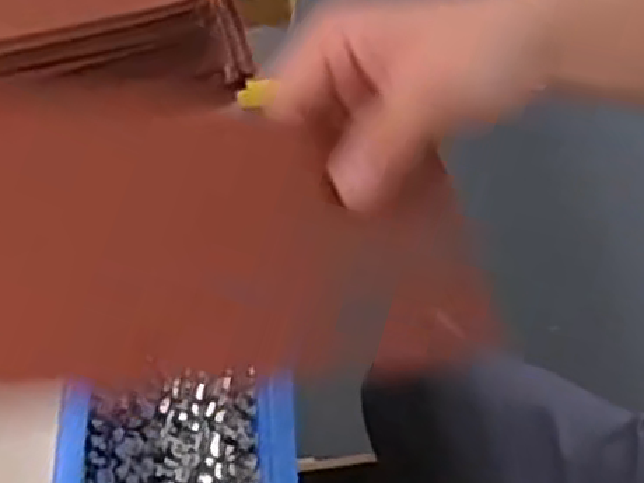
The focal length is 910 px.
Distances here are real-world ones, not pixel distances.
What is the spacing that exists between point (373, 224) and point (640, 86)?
167mm

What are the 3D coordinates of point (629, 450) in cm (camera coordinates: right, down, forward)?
(22.3, 15.1, 64.7)

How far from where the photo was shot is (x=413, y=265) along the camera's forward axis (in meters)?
0.377

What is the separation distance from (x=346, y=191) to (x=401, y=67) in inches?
2.42

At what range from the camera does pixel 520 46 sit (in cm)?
40.3

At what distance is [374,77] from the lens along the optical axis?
38.5 centimetres

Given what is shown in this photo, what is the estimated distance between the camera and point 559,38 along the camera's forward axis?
41.1cm

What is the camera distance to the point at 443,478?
0.665 metres

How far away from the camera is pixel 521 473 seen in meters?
0.658

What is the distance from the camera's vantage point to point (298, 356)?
35.7cm

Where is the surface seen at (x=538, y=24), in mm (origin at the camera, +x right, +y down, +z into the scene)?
(99, -99, 405)

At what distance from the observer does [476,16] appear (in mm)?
394

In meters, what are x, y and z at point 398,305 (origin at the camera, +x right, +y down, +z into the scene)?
(0.032, 0.026, 0.371)

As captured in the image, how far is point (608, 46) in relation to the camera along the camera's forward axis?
422 mm
